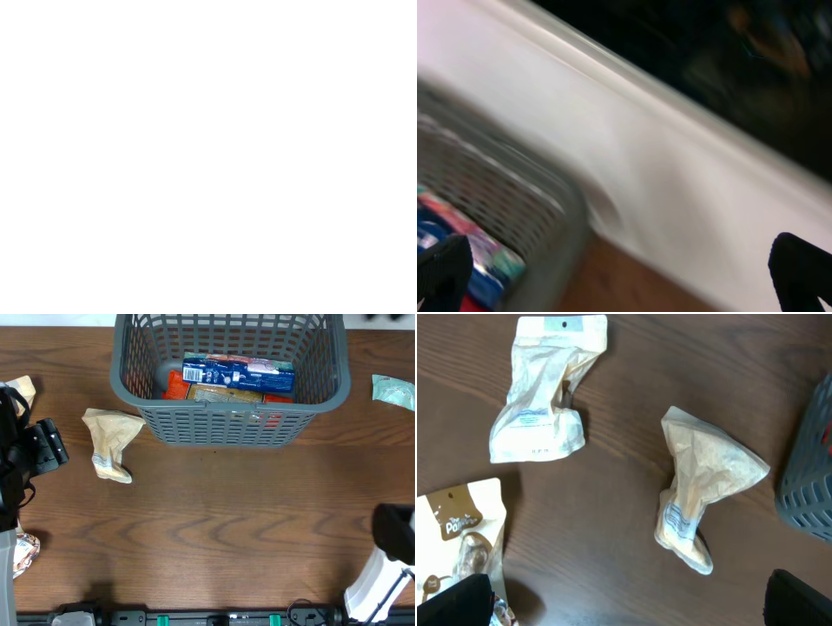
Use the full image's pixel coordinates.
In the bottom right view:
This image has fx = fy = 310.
**What move do the gripper fingers need, in their own frame, to reach the cream packet at x=542, y=394?**
left by 86 millimetres, up by 4 millimetres, forward by 326 millimetres

**How much reach is still needed along the approach axis to get level with the brown-and-white packet at x=456, y=544?**
244 millimetres

**Euclidean distance, fingertips → the crumpled tan packet at x=701, y=493?**
292 millimetres

**From the wrist camera, does the brown-and-white packet at x=456, y=544 show up left or right of the gripper?**
left

